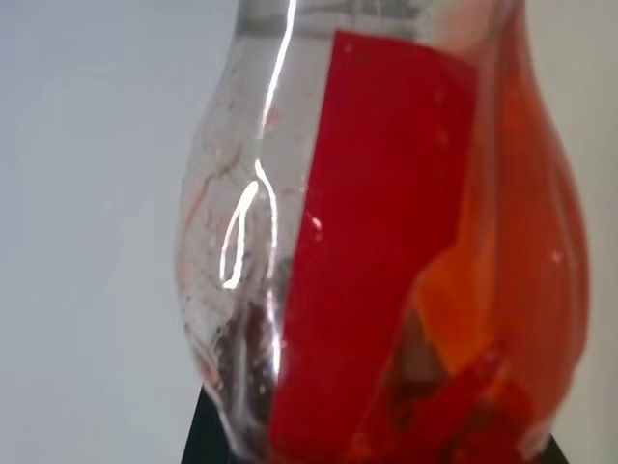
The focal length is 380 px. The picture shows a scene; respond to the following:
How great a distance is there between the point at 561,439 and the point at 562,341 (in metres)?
0.07

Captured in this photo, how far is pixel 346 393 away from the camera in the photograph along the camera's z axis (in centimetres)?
7.0

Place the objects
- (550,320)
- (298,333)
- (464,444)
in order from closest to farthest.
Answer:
1. (464,444)
2. (298,333)
3. (550,320)

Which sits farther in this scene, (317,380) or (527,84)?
(527,84)

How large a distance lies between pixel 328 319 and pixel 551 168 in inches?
7.74

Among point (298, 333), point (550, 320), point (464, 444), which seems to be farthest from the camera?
point (550, 320)

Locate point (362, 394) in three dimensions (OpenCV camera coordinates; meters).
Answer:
(0.010, 0.030, 0.070)

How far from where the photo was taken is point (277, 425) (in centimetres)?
6.6

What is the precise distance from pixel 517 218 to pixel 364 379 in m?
0.20

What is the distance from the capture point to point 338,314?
17.9cm

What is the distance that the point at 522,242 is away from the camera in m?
0.23

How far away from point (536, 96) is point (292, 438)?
0.26 m

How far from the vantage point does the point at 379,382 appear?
0.07 metres

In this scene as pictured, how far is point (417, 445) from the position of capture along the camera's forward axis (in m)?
0.06

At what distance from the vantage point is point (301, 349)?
85mm

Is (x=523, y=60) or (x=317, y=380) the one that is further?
(x=523, y=60)

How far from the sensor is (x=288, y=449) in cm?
6.5

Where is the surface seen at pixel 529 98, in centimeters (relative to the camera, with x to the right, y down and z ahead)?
(14.0, -8.6, 23.8)

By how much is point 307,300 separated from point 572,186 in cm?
18.0

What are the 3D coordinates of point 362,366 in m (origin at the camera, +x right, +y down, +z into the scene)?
(0.011, 0.028, 0.078)

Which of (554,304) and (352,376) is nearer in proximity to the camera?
(352,376)

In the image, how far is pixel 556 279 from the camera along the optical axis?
0.21m

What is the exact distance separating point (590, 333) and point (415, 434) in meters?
0.21
